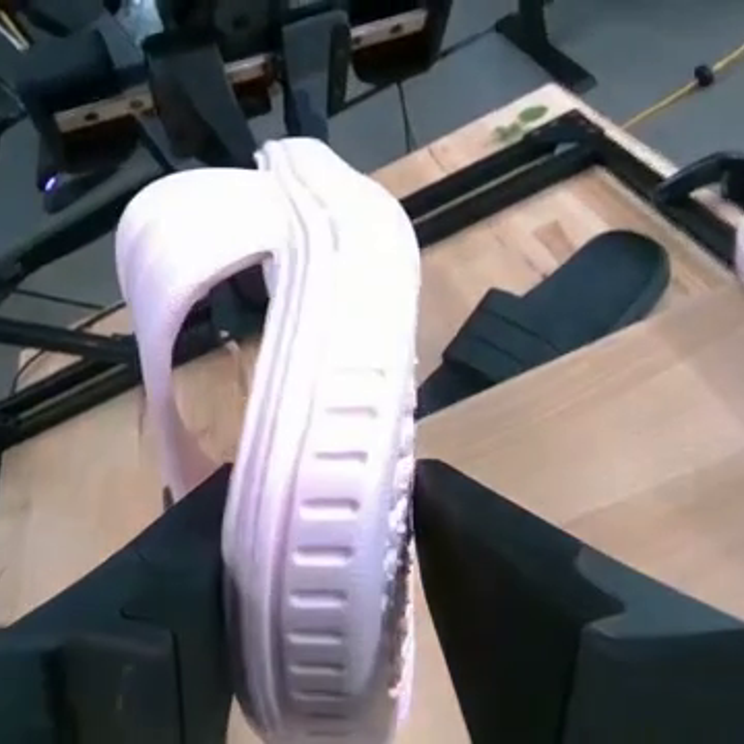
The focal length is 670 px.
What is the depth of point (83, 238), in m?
1.063
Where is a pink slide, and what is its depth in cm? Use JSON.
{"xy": [298, 215], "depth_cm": 10.3}
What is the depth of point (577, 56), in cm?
251.5
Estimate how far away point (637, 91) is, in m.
2.215
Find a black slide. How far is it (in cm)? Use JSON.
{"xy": [598, 296], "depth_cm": 52.6}
